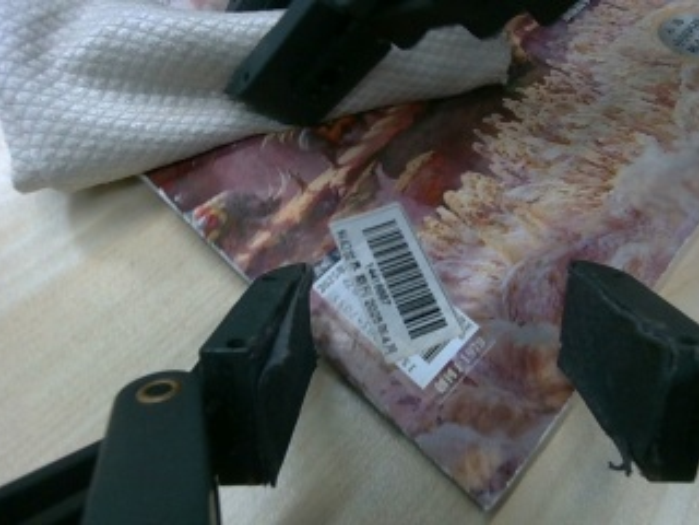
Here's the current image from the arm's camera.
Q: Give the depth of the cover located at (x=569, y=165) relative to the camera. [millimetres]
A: 132 mm
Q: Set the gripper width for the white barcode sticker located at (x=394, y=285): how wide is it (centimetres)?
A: 1.9 cm
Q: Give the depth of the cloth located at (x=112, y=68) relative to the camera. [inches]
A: 4.5 in
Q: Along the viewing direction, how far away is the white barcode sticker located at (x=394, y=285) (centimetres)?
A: 11.3 cm
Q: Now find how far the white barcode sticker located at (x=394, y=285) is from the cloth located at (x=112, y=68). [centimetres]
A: 8.7 cm
